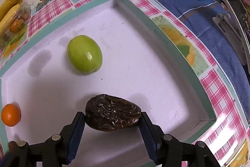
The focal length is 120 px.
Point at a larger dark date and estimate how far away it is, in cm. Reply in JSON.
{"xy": [113, 112], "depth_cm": 10.7}
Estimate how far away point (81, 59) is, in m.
0.13
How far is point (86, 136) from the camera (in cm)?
13.2
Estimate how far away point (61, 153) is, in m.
0.06
